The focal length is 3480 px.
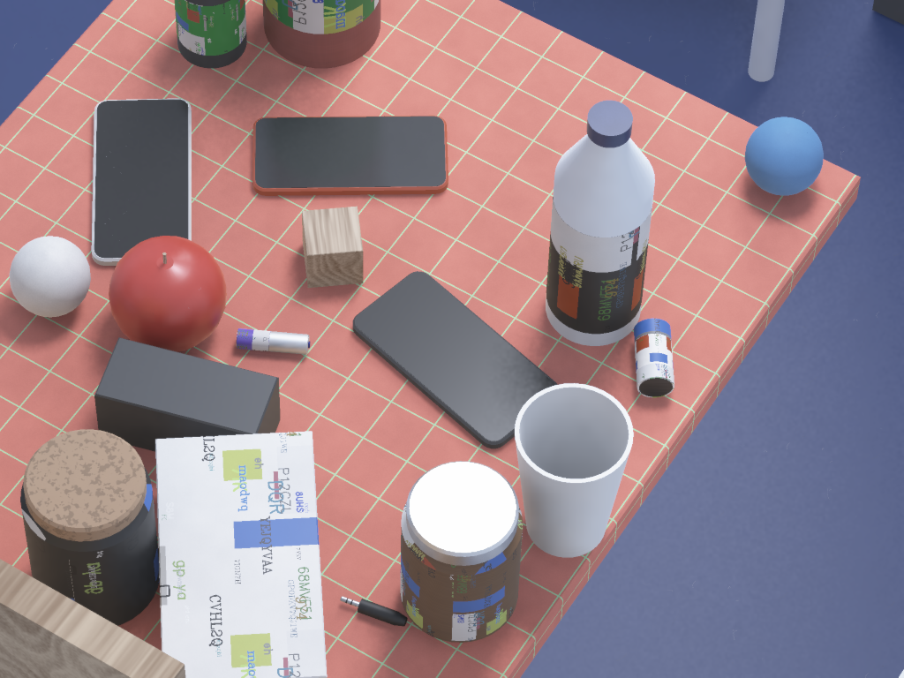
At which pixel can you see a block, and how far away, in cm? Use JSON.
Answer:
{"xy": [181, 396], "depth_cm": 235.8}

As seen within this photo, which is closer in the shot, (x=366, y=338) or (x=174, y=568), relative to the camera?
(x=174, y=568)

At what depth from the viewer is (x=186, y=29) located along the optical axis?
2.562 metres

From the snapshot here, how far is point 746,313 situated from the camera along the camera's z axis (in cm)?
247.2

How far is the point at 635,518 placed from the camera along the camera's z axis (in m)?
3.418

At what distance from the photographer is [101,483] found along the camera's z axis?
223.2 cm

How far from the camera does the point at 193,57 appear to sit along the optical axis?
258.5 centimetres

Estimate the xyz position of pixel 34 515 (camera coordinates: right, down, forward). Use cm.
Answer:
(-26.6, 11.2, 222.4)

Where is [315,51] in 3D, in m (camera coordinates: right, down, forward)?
(-0.101, -0.212, 2.576)

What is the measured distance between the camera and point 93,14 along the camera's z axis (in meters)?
3.769

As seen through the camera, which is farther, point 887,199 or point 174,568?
point 887,199

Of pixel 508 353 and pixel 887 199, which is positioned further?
pixel 887 199

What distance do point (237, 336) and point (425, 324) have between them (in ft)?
0.435

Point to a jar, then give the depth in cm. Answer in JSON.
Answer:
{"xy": [92, 523], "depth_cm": 221.5}

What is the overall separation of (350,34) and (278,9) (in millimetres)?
57

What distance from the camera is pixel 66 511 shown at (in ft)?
7.283

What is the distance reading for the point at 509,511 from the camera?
2.242m

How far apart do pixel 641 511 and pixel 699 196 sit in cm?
93.3

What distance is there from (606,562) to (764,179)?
0.951 meters
